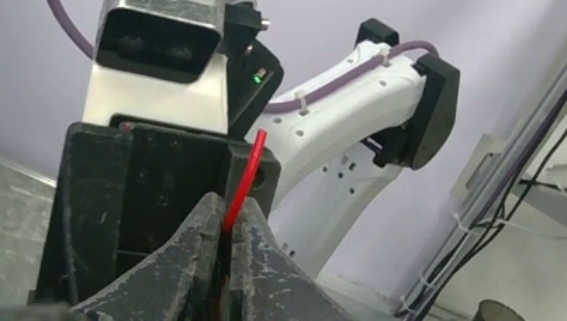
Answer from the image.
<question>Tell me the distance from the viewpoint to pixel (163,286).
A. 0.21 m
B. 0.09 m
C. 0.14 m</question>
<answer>B. 0.09 m</answer>
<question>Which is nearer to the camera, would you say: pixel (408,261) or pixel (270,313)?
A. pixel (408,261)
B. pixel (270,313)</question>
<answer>B. pixel (270,313)</answer>
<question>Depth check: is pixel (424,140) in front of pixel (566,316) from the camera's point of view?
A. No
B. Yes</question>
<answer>B. Yes</answer>
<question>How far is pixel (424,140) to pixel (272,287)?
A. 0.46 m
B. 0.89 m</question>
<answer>A. 0.46 m</answer>
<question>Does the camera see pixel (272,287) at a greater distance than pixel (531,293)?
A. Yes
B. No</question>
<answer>B. No</answer>
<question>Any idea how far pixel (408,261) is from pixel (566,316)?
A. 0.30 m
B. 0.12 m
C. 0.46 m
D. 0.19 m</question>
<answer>C. 0.46 m</answer>
